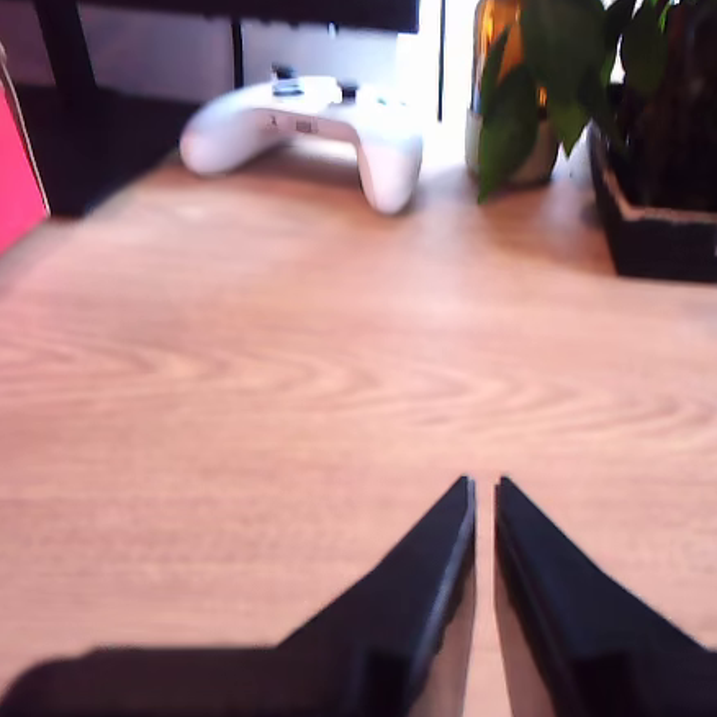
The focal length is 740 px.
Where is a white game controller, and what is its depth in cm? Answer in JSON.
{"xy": [244, 121], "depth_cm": 47.8}
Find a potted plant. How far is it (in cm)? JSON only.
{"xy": [714, 192], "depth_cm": 46.0}
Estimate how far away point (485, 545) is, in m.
0.26
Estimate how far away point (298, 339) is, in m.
0.35
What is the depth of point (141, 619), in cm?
22.9
